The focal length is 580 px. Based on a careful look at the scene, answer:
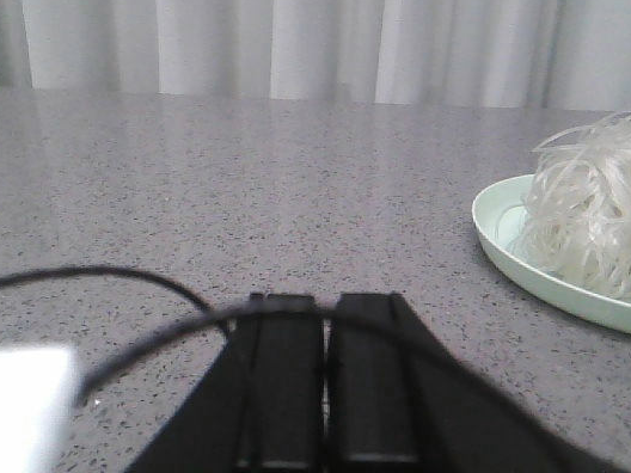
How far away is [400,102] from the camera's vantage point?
0.687 meters

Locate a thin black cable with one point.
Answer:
[79,272]

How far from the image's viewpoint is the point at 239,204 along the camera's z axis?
1.326ft

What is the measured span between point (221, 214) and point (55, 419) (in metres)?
0.308

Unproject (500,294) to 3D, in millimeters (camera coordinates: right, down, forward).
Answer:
(96, 30, 305)

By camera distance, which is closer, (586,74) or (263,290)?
(263,290)

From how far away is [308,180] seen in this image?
0.447 metres

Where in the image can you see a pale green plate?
[518, 258]

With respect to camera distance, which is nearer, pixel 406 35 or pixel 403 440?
pixel 403 440

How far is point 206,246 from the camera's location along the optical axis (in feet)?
1.139

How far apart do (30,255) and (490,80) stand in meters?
0.538

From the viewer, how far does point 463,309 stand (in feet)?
0.955

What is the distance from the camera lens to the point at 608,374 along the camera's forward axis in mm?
249

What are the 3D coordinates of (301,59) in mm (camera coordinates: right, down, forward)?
(-16, -209, 679)

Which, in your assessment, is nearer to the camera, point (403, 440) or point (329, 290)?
point (403, 440)

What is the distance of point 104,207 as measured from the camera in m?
0.396

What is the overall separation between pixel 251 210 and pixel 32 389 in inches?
12.12

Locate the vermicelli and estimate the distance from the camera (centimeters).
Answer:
(626,219), 27.6 centimeters

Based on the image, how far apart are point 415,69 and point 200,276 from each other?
1.510 ft

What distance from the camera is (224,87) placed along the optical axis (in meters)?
0.718
